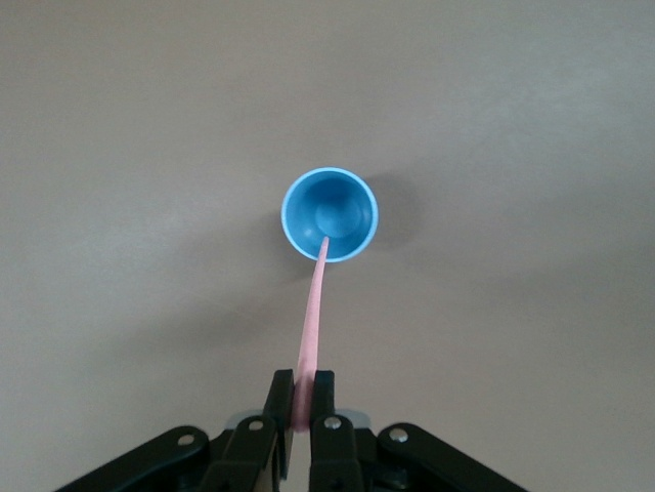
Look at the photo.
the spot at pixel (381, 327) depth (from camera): 44.1 centimetres
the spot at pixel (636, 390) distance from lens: 41.5 centimetres
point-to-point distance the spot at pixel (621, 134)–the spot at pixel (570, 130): 5.0 centimetres
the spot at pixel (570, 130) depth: 40.4 centimetres
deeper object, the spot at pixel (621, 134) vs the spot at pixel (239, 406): the spot at pixel (239, 406)
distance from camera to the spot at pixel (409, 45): 41.5 centimetres
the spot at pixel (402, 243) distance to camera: 43.1 centimetres
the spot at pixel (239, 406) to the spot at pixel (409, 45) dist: 44.5 centimetres
